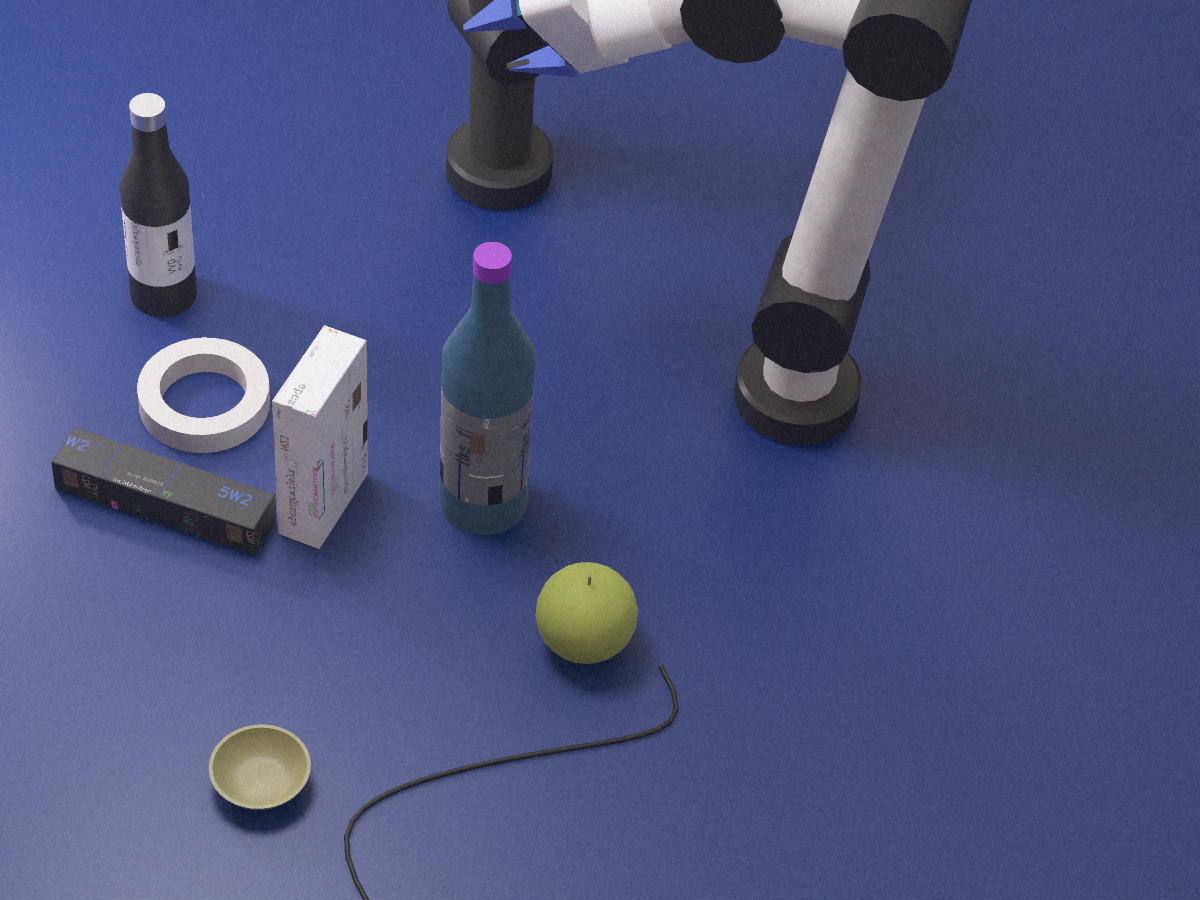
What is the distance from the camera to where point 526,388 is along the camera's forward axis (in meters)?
2.32

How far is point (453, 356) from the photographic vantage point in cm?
229.7

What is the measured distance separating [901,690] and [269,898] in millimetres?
548

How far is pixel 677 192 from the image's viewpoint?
2721 mm

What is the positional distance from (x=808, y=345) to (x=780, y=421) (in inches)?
3.69

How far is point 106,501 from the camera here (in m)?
2.43

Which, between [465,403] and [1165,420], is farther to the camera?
[1165,420]

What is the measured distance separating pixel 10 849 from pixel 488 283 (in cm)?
57.4

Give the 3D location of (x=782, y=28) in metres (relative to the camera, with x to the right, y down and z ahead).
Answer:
(0.143, -0.331, 2.239)

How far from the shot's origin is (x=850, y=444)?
2.52 meters

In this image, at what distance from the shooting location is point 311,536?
240.4 cm

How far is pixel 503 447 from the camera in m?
2.35

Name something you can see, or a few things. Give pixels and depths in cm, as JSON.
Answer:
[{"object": "bowl", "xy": [259, 767], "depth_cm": 226.1}]

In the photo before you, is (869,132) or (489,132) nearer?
(869,132)

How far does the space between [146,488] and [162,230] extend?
0.24 metres

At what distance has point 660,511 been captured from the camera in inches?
96.92

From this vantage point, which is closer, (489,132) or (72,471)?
(72,471)

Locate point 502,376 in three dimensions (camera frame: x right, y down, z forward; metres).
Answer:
(-0.078, -0.059, 2.290)
